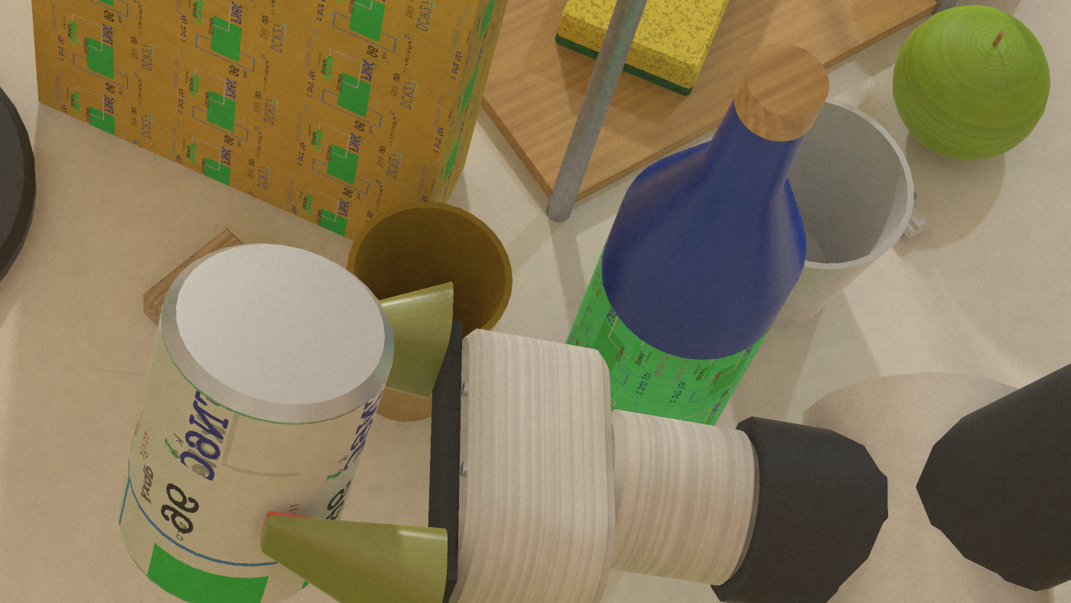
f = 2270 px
**Question:** Tell me how far into the scene the can seen at (249, 417) sits, measured from the camera. Round it.
**Answer:** 69 centimeters.

**Question:** From where this photo was taken, how far away is the bottle seen at (706, 250)? Round it.
**Answer:** 86 centimeters.

**Question:** Which is nearer to the camera, would you say: the point at (590, 484) or the point at (694, 62)?
**Answer:** The point at (590, 484).

**Question:** Estimate the distance from the camera to the point at (439, 483). Round it.
**Answer:** 75 centimeters.

**Question:** Can you tell if the point at (182, 163) is more than 260 centimeters away from the camera? (yes/no)
**Answer:** No.

**Question:** From where this photo was taken, how far away is the point at (144, 86)? Round it.
**Answer:** 103 centimeters.

**Question:** Where along the depth axis is the point at (991, 564), counting from the camera? Round it.
**Answer:** 75 centimeters.

